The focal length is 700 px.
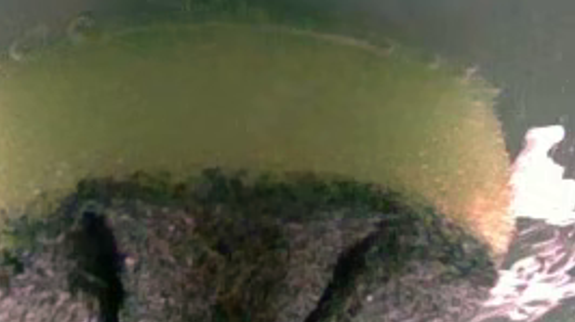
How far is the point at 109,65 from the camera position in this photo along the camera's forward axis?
7.4 cm

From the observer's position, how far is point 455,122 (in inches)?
3.11

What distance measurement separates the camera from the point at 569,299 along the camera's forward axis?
9.5 cm

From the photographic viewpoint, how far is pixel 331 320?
0.082 meters

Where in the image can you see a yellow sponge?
[217, 156]

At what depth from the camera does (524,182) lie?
0.279ft

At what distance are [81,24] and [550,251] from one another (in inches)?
2.45

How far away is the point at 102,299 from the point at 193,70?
28 mm

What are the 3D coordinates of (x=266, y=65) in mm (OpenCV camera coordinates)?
(-2, -10, 73)

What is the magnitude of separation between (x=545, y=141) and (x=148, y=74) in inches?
1.79

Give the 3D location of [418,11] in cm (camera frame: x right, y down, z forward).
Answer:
(1.3, -1.5, 7.3)

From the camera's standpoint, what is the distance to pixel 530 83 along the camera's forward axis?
79mm

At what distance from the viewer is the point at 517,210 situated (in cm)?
8.7

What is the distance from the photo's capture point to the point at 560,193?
0.283 feet
